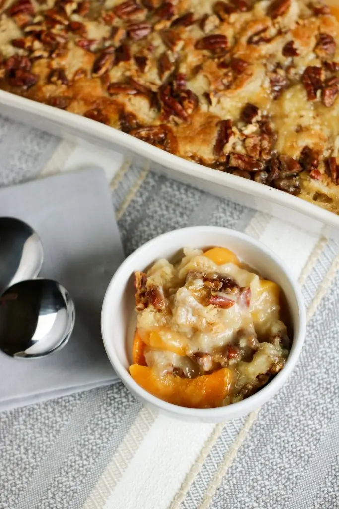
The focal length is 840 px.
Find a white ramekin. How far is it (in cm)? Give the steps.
Position in the image: (168, 249)
Edge pixels: (101, 325), (301, 296)
Span in the image = sqrt((301 - 101)**2 + (325 - 296)**2) = 202 px
Real span ~ 10.0 cm
Depth = focal length * real span / span in the image = 840 * 10.0 / 202 = 41.6 cm
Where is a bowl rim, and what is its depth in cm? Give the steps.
Position in the image: (232, 406)
Edge pixels: (102, 309), (298, 356)
Span in the image = sqrt((298 - 102)**2 + (356 - 309)**2) = 202 px
Real span ~ 9.3 cm
Depth = focal length * real span / span in the image = 840 * 9.3 / 202 = 38.7 cm
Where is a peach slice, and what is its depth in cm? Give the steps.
Position in the image: (185, 386)
Edge pixels: (132, 378), (230, 391)
Span in the image = sqrt((230 - 132)**2 + (391 - 378)**2) = 99 px
Real span ~ 4.6 cm
Depth = focal length * real span / span in the image = 840 * 4.6 / 99 = 39.0 cm
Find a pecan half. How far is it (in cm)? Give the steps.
Position in the image: (157, 136)
Edge pixels: (132, 129), (176, 142)
Span in the image = sqrt((176 - 132)**2 + (142 - 129)**2) = 46 px
Real span ~ 2.4 cm
Depth = focal length * real span / span in the image = 840 * 2.4 / 46 = 43.8 cm
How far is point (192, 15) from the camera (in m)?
0.471
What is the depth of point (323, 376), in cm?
44.9
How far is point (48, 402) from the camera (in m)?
0.448
